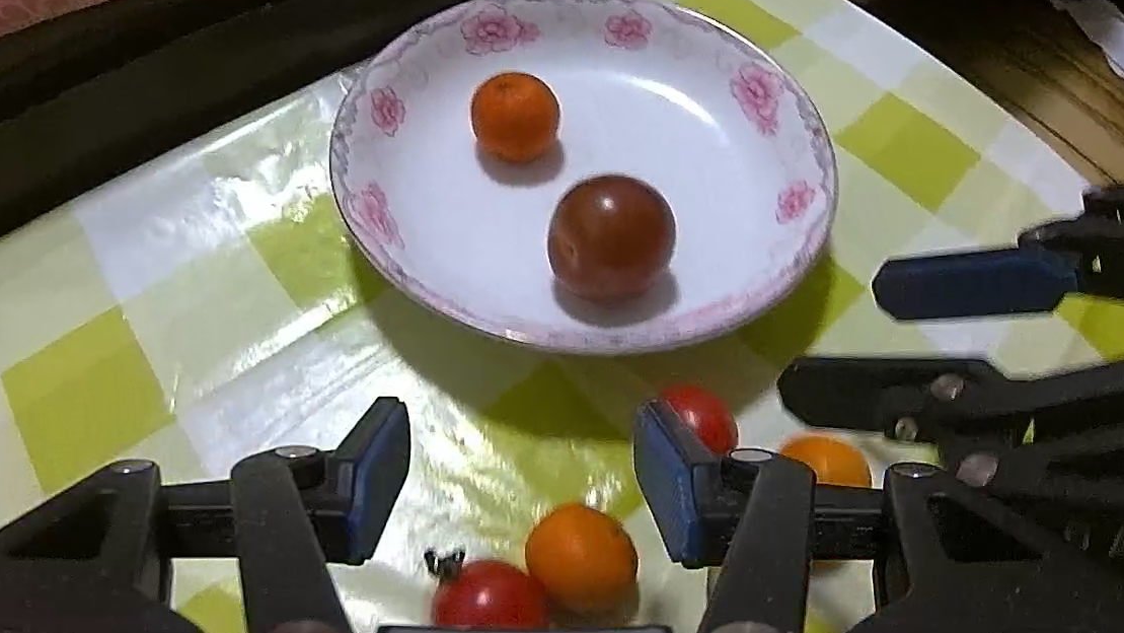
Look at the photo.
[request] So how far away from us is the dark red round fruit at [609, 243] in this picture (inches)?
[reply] It's about 9in away.
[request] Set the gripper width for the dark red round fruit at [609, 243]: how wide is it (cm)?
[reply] That'd be about 4cm.
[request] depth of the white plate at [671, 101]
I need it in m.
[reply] Around 0.31m.
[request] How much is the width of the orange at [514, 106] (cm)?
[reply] 3cm
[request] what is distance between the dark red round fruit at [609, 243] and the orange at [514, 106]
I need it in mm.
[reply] It's about 75mm.
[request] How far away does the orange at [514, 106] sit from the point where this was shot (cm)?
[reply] Maybe 28cm.
